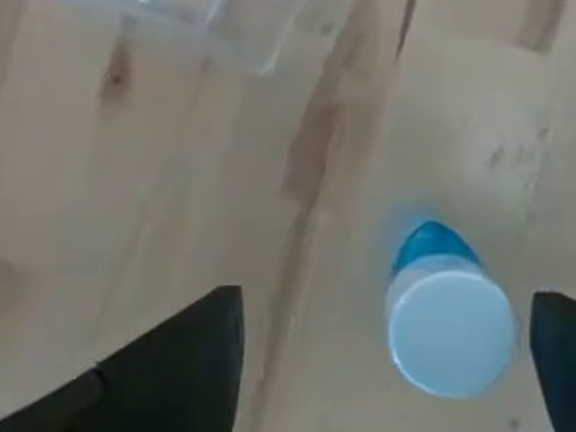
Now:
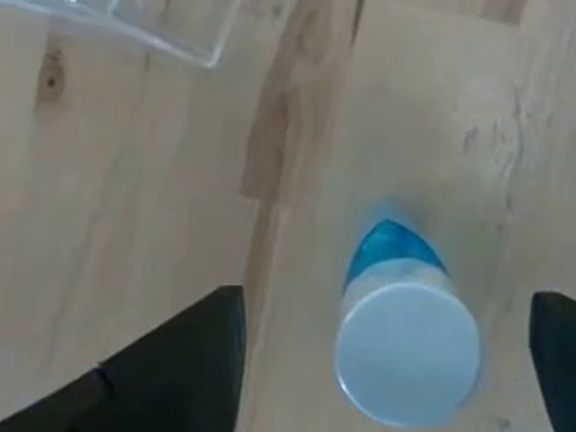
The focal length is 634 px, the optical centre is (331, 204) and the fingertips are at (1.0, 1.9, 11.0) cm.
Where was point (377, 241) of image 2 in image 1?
[422, 238]
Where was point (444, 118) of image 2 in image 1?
[474, 135]
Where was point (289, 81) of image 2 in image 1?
[336, 94]
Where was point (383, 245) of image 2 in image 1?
[427, 241]
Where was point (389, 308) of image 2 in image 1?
[437, 295]
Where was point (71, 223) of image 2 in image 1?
[124, 213]
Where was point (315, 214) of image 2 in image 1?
[349, 218]
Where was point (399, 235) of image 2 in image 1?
[441, 234]
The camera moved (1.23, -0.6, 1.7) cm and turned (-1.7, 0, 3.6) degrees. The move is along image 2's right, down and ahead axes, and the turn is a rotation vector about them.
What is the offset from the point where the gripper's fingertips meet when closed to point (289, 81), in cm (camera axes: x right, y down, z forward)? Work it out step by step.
Match in image 1: (336, 94)
Lens distortion: small
With the camera's turn undone = (336, 94) rotated by (1.7, 0, -3.6) degrees = (328, 74)
Parallax in x = 328 - 289 = 39 px
Pixels from centre = 328 - 331 = -3 px
Depth = (focal length * move right - pixels from centre * move ahead) / parallax = (634 * 1.23 - (-3) * 1.7) / 39 = (779.82 - (-5.1)) / 39 = 784.92 / 39 = 20.1 cm
Right of the camera = (x - centre x) * depth / focal length = (289 - 331) * 20.1 / 634 = -1.3 cm
Down from the camera = (y - centre y) * depth / focal length = (81 - 204) * 20.1 / 634 = -3.9 cm
From the fingertips = (right, down, depth) - fingertips = (-1.3, -3.9, 20.1) - (1.0, 1.9, 11.0) = (-2.3, -5.8, 9.1) cm
If I closed now, would that point be between the fingertips? no
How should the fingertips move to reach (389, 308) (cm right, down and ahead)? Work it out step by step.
Match in image 1: (437, 295)
Lens distortion: small
With the camera's turn undone = (437, 295) rotated by (1.7, 0, -3.6) degrees = (442, 269)
Parallax in x = 442 - 389 = 53 px
Pixels from centre = 442 - 331 = 111 px
Depth = (focal length * move right - pixels from centre * move ahead) / parallax = (634 * 1.23 - 111 * 1.7) / 53 = (779.82 - 188.7) / 53 = 591.12 / 53 = 11.2 cm
Right of the camera = (x - centre x) * depth / focal length = (389 - 331) * 11.2 / 634 = 1.0 cm
Down from the camera = (y - centre y) * depth / focal length = (308 - 204) * 11.2 / 634 = 1.8 cm
From the fingertips = (right, down, depth) - fingertips = (1.0, 1.8, 11.2) - (1.0, 1.9, 11.0) = (0.0, -0.1, 0.2) cm
If I closed now, would that point be between the fingertips? yes
